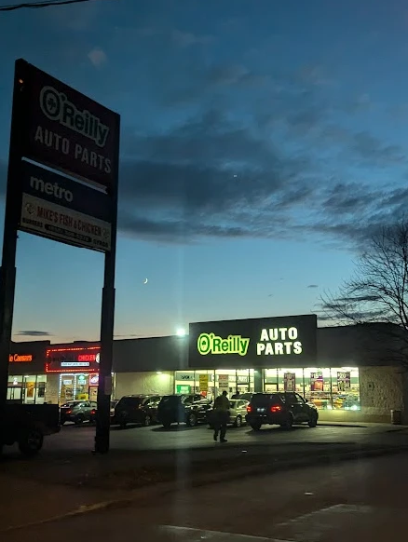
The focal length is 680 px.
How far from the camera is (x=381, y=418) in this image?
36971 mm

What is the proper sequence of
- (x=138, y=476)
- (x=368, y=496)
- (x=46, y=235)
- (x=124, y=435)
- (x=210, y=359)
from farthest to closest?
(x=210, y=359) → (x=124, y=435) → (x=46, y=235) → (x=138, y=476) → (x=368, y=496)

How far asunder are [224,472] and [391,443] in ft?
35.8

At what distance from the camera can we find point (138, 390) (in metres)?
48.5

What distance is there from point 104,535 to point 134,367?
4021 cm

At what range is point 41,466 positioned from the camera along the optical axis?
15.5 meters

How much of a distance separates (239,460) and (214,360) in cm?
2534

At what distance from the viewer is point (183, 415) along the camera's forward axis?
1353 inches

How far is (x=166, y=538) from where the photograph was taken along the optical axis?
27.3 feet

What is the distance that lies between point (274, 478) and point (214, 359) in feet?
92.7

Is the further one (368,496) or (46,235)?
(46,235)

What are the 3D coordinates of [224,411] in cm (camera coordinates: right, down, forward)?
(74, 497, 2423)

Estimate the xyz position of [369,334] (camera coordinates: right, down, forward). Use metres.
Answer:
(8.91, 3.43, 36.69)

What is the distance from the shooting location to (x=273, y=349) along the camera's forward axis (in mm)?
39670

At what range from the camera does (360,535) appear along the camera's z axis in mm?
8391

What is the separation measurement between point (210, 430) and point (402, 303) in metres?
11.2

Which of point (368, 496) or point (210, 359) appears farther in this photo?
point (210, 359)

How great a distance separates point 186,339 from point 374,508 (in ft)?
117

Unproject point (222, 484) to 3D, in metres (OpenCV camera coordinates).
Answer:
(0.34, 4.08, 13.07)

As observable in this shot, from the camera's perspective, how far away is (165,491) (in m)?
12.3

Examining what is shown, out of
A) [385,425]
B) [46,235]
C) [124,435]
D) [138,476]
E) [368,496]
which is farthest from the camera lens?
[385,425]

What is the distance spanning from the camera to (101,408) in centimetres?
1843

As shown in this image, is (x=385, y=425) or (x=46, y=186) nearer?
(x=46, y=186)
